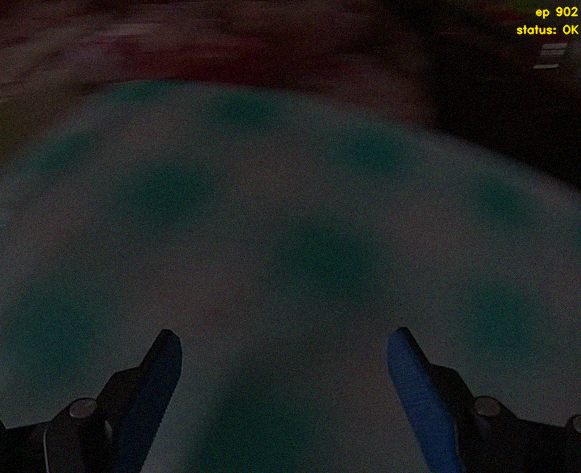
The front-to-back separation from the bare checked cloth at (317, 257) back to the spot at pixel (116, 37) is 22 centimeters.
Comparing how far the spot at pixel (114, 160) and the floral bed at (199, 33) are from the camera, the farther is the floral bed at (199, 33).
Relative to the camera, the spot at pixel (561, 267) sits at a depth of 22 centimeters.
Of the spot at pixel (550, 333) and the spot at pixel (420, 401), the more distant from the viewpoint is the spot at pixel (550, 333).
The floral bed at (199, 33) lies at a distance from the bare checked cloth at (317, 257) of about 43 centimeters.
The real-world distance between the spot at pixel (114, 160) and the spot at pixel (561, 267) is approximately 35 centimeters.
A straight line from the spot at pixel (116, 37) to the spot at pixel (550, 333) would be 60 centimeters long.
